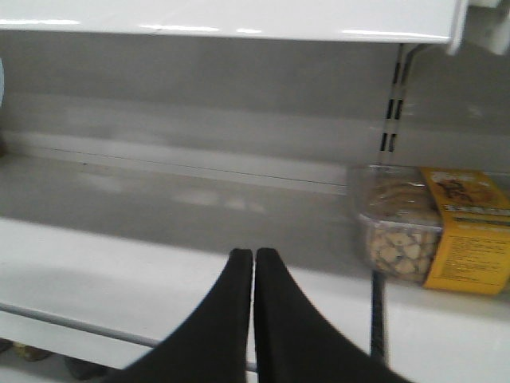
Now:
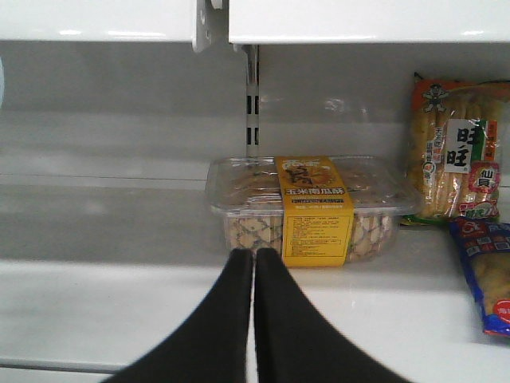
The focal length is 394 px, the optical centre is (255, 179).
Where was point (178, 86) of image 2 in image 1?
[316, 86]
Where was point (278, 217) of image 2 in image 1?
[432, 234]
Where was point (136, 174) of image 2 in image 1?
[261, 170]
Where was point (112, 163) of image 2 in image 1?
[240, 157]
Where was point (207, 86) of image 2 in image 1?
[347, 87]
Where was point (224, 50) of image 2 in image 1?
[372, 51]
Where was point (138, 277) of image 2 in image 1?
hidden
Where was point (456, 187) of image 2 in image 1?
out of view
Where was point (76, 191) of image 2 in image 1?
[205, 181]
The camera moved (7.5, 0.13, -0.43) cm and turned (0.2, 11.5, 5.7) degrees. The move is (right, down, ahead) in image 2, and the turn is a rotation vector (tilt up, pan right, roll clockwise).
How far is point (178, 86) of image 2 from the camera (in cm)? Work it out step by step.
Same point in image 1: (316, 86)
Lens distortion: small
Corrected for the turn = (316, 86) rotated by (-0.2, -11.5, -5.7) degrees = (227, 87)
Parallax in x = 227 - 178 = 49 px
Pixels from centre = 227 - 255 = -28 px
Depth = (focal length * move right - pixels from centre * move ahead) / parallax = (394 * 7.5 - (-28) * (-0.43)) / 49 = (2955 - 12.04) / 49 = 2942.96 / 49 = 60.1 cm
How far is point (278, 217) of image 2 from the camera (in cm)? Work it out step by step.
Same point in image 1: (432, 234)
Lens distortion: small
Corrected for the turn = (432, 234) rotated by (-0.2, -11.5, -5.7) degrees = (348, 219)
Parallax in x = 348 - 278 = 70 px
Pixels from centre = 348 - 255 = 93 px
Depth = (focal length * move right - pixels from centre * move ahead) / parallax = (394 * 7.5 - 93 * (-0.43)) / 70 = (2955 - (-39.99)) / 70 = 2994.99 / 70 = 42.8 cm
